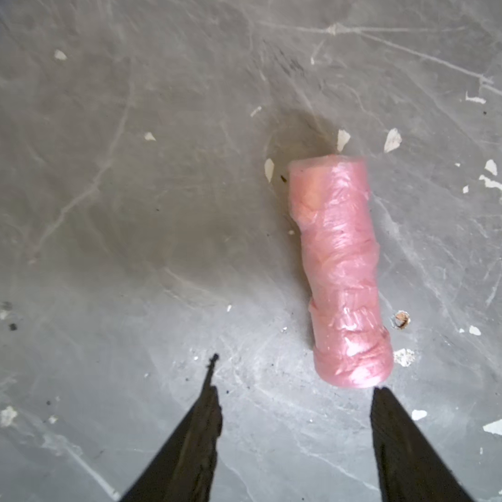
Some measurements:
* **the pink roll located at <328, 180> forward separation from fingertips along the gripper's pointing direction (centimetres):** 6.3
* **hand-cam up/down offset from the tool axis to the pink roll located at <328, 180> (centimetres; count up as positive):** +4.7
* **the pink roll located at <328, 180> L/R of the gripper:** right
